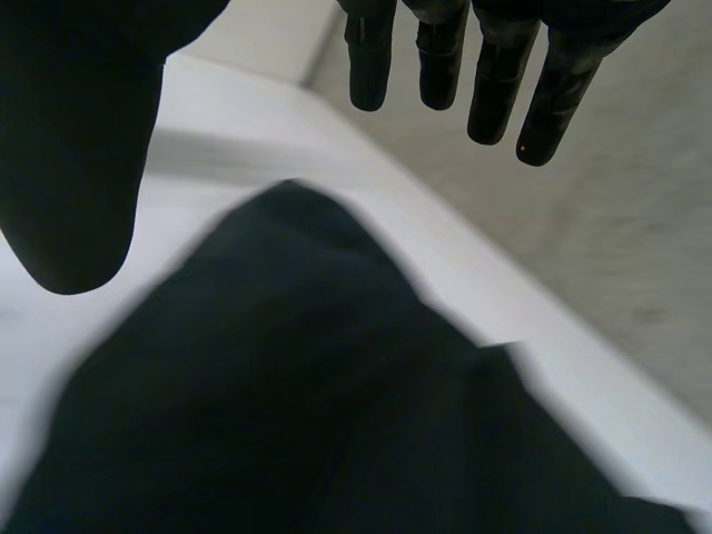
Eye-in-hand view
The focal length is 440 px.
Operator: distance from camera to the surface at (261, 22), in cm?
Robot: About 81.0 cm.
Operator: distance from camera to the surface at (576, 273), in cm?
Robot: About 66.4 cm.
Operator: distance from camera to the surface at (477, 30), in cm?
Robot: About 71.4 cm.
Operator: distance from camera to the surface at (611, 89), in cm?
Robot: About 61.1 cm.
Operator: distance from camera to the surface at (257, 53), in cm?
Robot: About 84.4 cm.
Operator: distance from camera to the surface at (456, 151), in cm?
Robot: About 76.3 cm.
